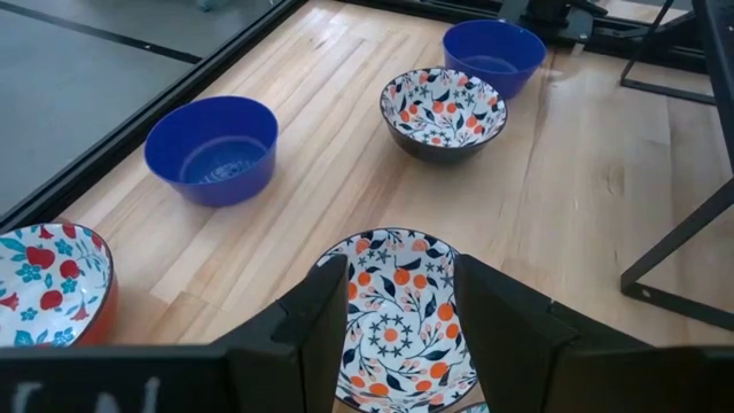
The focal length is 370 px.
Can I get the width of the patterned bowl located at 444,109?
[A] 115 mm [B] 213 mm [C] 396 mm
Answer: [A]
